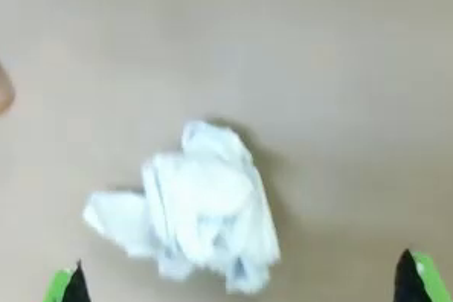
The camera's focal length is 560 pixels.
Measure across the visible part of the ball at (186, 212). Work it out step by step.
True size ≈ 5.8 cm
Edge pixels: (148, 160), (246, 294)
Apparent size = √((246 − 148)² + (294 − 160)²) = 166 px
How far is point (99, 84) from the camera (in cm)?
21.5
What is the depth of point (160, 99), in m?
0.210
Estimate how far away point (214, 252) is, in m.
0.174
